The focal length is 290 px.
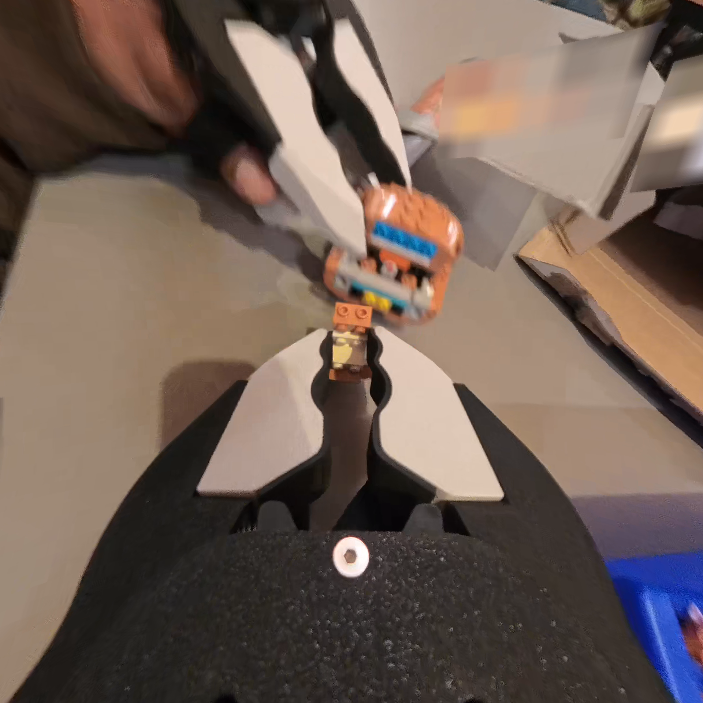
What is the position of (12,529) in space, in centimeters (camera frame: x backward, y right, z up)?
(-11.7, -13.5, -7.1)

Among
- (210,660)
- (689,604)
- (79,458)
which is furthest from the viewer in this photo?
(689,604)

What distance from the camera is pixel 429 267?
0.146 meters

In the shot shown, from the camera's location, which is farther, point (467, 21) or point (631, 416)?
point (467, 21)

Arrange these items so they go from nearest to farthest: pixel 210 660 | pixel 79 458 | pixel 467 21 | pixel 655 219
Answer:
1. pixel 210 660
2. pixel 79 458
3. pixel 655 219
4. pixel 467 21

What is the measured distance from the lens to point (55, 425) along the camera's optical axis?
0.435 feet

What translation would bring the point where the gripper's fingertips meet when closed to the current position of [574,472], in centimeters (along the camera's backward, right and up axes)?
(-4.4, 14.3, -8.6)

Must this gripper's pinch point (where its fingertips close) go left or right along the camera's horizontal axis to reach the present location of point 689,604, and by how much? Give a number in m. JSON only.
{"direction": "right", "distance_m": 0.196}

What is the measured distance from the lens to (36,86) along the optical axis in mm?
150

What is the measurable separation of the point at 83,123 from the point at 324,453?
8.97 inches

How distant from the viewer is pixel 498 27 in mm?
399

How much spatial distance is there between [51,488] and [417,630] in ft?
0.526

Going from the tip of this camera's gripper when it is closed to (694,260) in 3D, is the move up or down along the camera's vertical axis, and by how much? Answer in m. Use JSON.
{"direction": "up", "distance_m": 0.086}

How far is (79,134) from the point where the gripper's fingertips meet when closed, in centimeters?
19.8

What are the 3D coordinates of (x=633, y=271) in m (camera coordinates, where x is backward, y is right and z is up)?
(-0.274, 0.262, 0.074)

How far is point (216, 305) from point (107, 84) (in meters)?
0.113

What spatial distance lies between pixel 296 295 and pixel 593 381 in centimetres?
22.5

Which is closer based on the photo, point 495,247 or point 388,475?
point 388,475

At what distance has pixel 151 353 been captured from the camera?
0.153m

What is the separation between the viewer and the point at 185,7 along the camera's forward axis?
95 millimetres

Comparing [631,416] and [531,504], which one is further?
[631,416]

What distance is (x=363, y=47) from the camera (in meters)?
0.148

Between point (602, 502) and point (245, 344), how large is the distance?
0.240m

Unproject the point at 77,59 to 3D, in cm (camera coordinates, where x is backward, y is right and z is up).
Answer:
(-13.8, -12.9, 13.7)

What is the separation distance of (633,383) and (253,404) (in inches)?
11.26

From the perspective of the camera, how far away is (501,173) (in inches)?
11.22

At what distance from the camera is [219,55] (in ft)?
0.328
